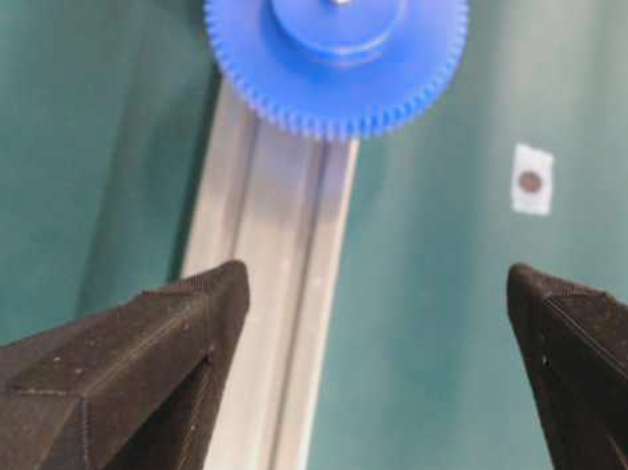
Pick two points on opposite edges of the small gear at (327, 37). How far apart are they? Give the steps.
Actual span ≈ 9.5 cm
Endpoints: (210, 37), (465, 37)
Apparent span = 465 − 210 = 255 px
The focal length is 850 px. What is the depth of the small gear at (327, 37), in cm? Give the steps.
Depth = focal length × actual span / apparent span = 850 × 9.5 / 255 = 31.7 cm
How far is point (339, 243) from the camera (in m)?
0.353
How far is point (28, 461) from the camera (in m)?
0.078
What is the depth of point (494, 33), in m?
0.409
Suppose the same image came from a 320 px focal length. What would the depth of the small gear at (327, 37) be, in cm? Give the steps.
Depth = focal length × actual span / apparent span = 320 × 9.5 / 255 = 11.9 cm
